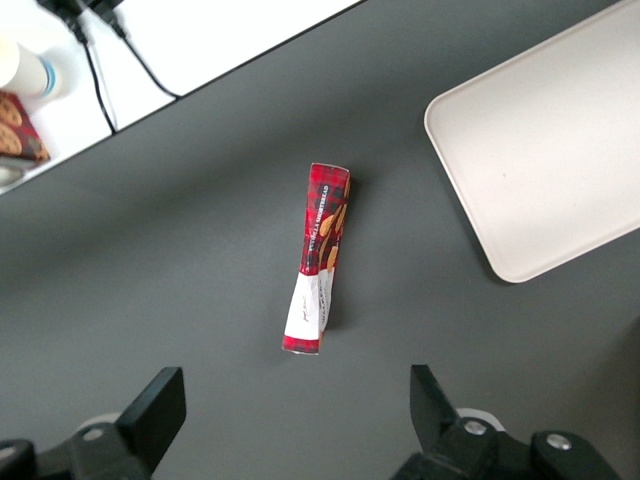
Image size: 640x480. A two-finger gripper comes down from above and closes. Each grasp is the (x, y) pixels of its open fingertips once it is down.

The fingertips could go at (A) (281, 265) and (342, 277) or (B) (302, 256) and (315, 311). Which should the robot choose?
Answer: A

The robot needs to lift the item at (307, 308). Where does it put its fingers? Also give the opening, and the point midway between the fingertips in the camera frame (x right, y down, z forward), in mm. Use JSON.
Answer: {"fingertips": [[289, 249], [341, 251]], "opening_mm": 59, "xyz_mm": [-8, 6, 443]}

